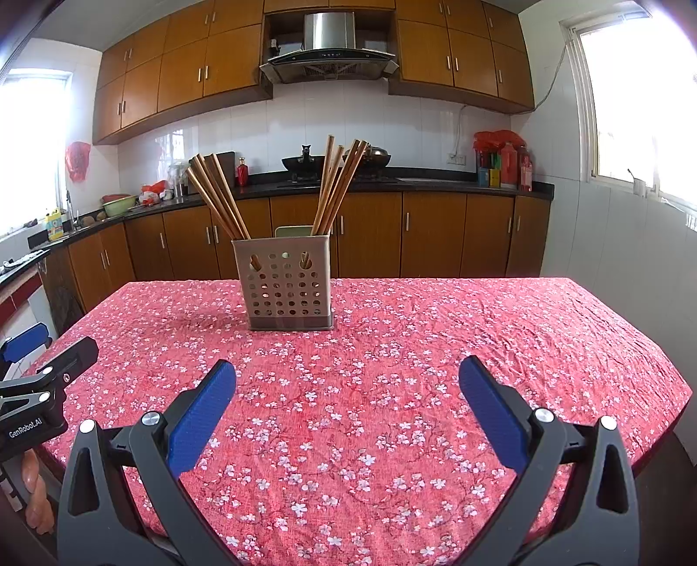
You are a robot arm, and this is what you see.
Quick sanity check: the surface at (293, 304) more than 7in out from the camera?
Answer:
yes
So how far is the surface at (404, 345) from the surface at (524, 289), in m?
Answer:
0.372m
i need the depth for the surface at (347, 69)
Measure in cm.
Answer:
146.3cm
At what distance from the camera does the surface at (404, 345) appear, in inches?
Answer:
14.4in
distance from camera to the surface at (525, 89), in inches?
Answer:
53.4in
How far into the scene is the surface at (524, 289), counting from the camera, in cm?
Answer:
52.6cm
